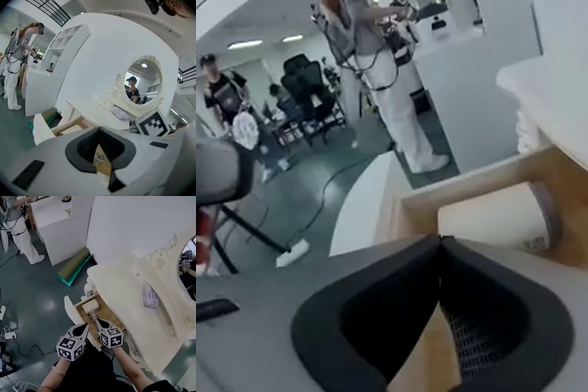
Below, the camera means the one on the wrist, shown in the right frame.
### Camera-to-spot at 502,146 range (centimetres)? Format: JSON
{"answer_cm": 112.6}

### Where along the depth axis is the spot at 356,66, counting from the camera (centimetres)? Format: JSON
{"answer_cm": 123.6}

### How far is the hair dryer seen at 490,216 from where the picture was taken (centimetres)? Format: JSON
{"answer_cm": 21.0}

### What's the camera depth reading for the spot at 541,109 (centimetres)? Format: JSON
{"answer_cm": 17.9}

